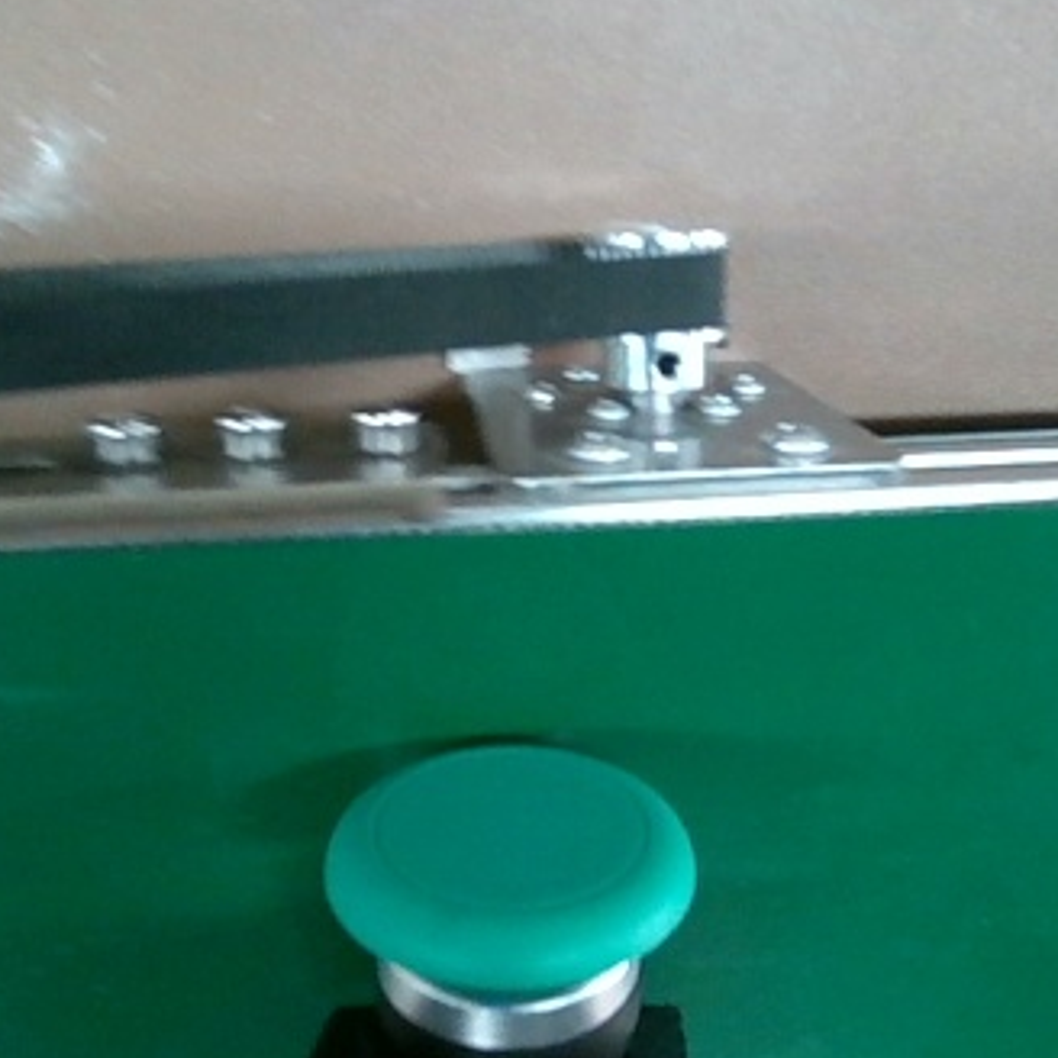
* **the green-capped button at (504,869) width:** 0.039 meters
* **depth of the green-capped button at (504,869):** 0.133 meters
